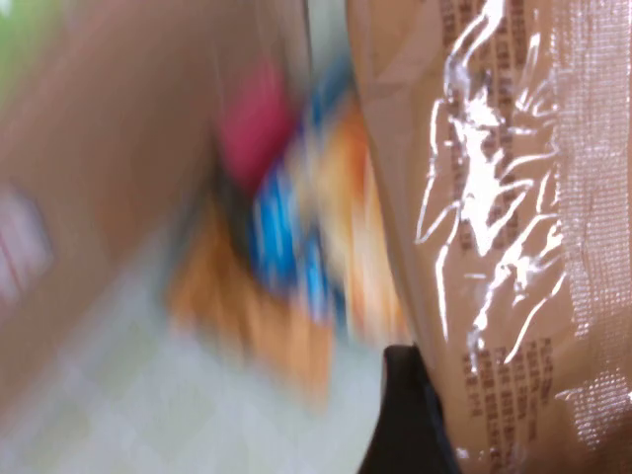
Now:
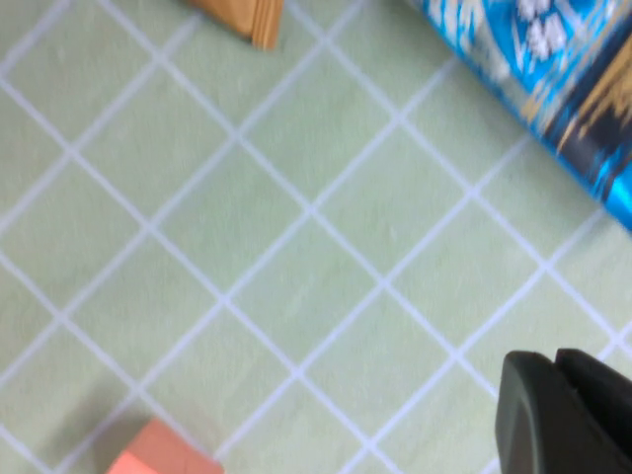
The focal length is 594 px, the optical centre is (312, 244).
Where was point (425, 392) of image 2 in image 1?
out of view
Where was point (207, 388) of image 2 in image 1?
out of view
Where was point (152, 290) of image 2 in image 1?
out of view
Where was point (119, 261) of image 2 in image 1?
out of view
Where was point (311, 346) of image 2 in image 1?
out of view
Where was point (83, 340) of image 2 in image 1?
out of view
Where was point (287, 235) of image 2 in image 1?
out of view
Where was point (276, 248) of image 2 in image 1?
out of view
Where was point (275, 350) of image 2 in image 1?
out of view
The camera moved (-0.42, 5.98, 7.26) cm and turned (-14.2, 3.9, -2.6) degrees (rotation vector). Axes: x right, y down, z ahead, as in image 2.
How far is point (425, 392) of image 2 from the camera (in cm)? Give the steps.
Match in image 1: out of view, so can't triangulate
Depth ≈ 23.5 cm
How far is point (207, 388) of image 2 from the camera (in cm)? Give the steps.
Match in image 1: out of view, so can't triangulate
Depth ≈ 23.2 cm
